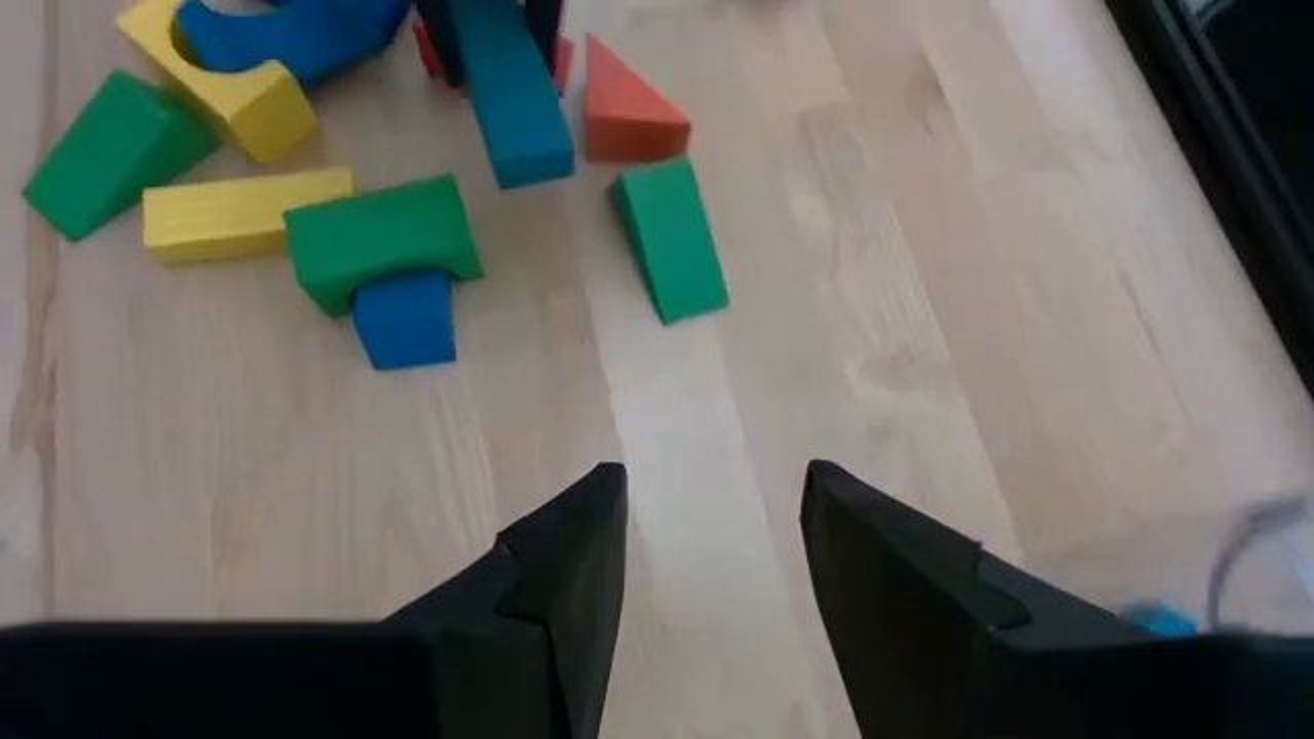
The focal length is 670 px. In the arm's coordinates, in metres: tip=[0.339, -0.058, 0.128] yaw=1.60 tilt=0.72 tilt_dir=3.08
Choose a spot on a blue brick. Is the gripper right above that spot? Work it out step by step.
Blue brick: at (403, 304)
Spot straight below the gripper: (664, 558)
Offset right in the picture: about -0.093 m
Offset up in the picture: about 0.080 m
Picture right, in the arm's axes = (cos(yaw), sin(yaw)) = (cos(1.60), sin(1.60)) = (-0.029, 1.000)
Picture up, in the arm's axes = (-sin(yaw), cos(yaw)) = (-1.000, -0.029)
Move = offset right * picture right + offset up * picture up = -0.093 * (-0.029, 1.000) + 0.080 * (-1.000, -0.029) = (-0.077, -0.095) m
Target = tip + move = (0.339, -0.058) + (-0.077, -0.095) = (0.262, -0.153) m
Distance to move = sqrt((-0.077)^2 + (-0.095)^2) = 0.122 m
Lined up (within 0.02 m)? 0.122 >= 0.02, so no
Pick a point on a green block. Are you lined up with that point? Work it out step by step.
Green block: at (134, 142)
Spot straight below the gripper: (664, 558)
Offset right in the picture: about -0.196 m
Offset up in the picture: about 0.140 m
Picture right, in the arm's axes = (cos(yaw), sin(yaw)) = (cos(1.60), sin(1.60)) = (-0.029, 1.000)
Picture up, in the arm's axes = (-sin(yaw), cos(yaw)) = (-1.000, -0.029)
Move = offset right * picture right + offset up * picture up = -0.196 * (-0.029, 1.000) + 0.140 * (-1.000, -0.029) = (-0.134, -0.200) m
Target = tip + move = (0.339, -0.058) + (-0.134, -0.200) = (0.205, -0.258) m
Distance to move = sqrt((-0.134)^2 + (-0.200)^2) = 0.241 m
Lined up (within 0.02 m)? 0.241 >= 0.02, so no
